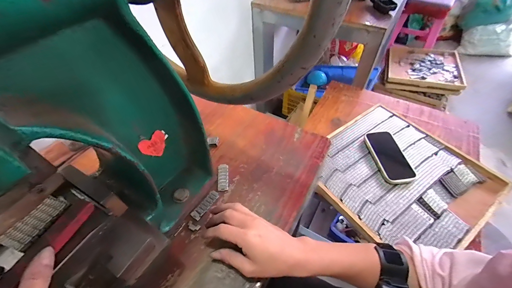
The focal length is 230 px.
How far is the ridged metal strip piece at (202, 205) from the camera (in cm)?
37.8
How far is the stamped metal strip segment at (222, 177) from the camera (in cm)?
41.1
